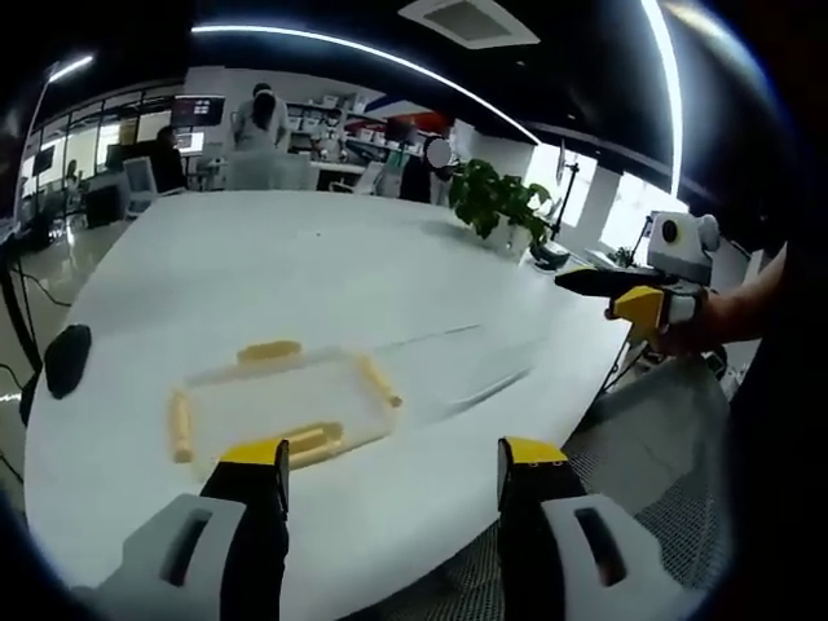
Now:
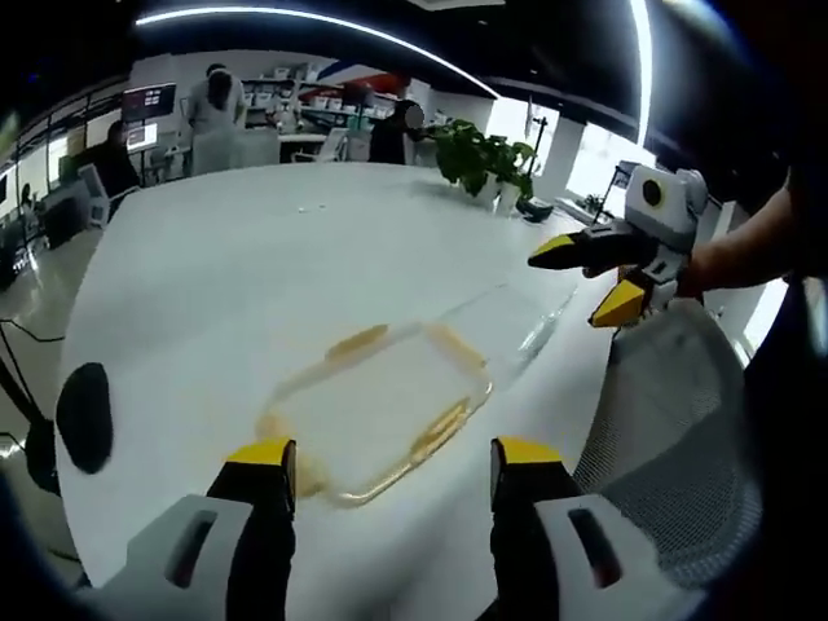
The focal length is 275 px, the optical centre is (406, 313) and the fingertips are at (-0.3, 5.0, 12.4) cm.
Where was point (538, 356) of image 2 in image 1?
[482, 403]
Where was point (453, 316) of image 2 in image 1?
[395, 349]
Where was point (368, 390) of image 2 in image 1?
[265, 398]
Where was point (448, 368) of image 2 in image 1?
[354, 400]
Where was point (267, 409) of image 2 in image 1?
[179, 392]
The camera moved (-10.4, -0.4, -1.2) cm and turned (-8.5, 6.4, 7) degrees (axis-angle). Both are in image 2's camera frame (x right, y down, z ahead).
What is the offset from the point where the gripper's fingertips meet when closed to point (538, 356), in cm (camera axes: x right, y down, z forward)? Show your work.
Match in image 1: (482, 403)
Lens distortion: too large to triangulate
Depth by eye: about 29.6 cm
Right of the camera: about 15.7 cm
Down from the camera: about 5.1 cm
Offset = (right, down, depth) - fingertips = (15.7, 5.1, 29.6) - (-0.3, 5.0, 12.4) = (16.0, 0.1, 17.2) cm
Between the fingers? no
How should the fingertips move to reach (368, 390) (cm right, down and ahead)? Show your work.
Match in image 1: (265, 398)
Lens distortion: too large to triangulate
Depth by eye: about 21.5 cm
Right of the camera: about -3.1 cm
Down from the camera: about 6.2 cm
Offset = (right, down, depth) - fingertips = (-3.1, 6.2, 21.5) - (-0.3, 5.0, 12.4) = (-2.8, 1.2, 9.1) cm
Between the fingers? no
